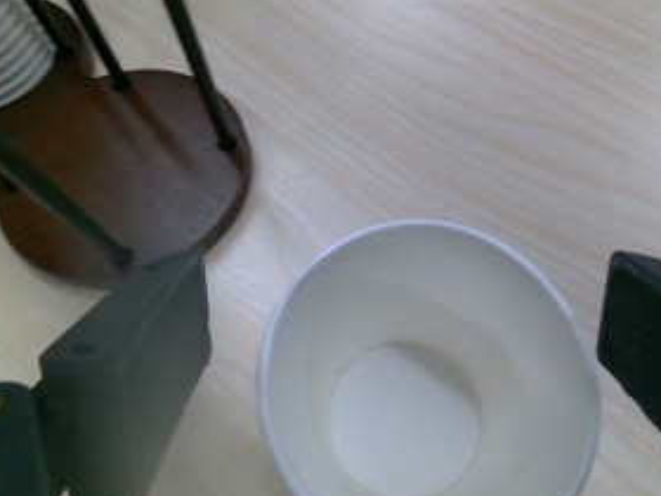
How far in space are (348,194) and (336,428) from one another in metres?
0.095

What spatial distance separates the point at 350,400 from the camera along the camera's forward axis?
0.600 ft

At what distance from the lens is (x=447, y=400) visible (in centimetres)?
18.0

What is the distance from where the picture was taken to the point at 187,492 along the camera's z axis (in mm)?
174

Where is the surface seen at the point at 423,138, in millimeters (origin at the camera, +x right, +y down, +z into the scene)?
(42, -50, 229)

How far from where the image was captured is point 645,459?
0.547 ft

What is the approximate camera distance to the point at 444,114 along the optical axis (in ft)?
0.767

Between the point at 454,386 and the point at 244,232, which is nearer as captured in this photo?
the point at 454,386

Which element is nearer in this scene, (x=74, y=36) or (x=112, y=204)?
(x=112, y=204)

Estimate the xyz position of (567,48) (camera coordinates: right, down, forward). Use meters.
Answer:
(0.118, -0.099, 0.246)

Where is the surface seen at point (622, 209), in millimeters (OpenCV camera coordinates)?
(122, -16, 207)

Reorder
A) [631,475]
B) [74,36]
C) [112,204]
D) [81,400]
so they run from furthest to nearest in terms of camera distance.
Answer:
1. [74,36]
2. [112,204]
3. [631,475]
4. [81,400]

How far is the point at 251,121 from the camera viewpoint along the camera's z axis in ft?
0.786

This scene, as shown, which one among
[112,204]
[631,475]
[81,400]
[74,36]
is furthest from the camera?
[74,36]

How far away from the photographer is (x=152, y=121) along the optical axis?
22.9 cm

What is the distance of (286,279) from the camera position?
20.4 cm

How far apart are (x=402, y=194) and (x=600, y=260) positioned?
0.275 ft

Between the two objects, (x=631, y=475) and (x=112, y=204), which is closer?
(x=631, y=475)

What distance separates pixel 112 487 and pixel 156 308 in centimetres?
2.5

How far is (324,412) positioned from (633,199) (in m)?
0.154

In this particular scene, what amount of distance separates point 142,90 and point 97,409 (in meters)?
0.201

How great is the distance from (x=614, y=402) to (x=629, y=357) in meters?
0.104

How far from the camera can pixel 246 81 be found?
250 millimetres
